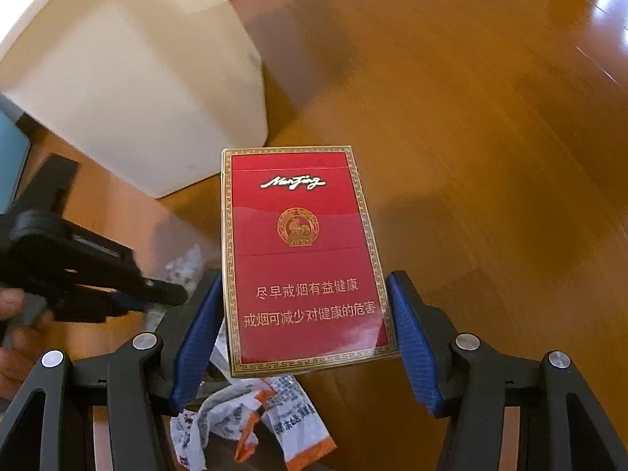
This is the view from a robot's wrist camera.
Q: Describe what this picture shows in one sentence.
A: A gripper with blue pads holds a red and gold cigarette pack above a brown wooden floor, with crumpled wrappers, a white container and part of a hand nearby.
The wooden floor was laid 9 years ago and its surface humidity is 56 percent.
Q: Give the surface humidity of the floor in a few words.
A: 56 percent
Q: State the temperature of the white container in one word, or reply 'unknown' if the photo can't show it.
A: Unknown
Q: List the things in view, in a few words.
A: Cigarette pack, gripper, crumpled wrappers, white container, wooden floor, fingers
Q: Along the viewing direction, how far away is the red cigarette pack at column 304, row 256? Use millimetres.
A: 113
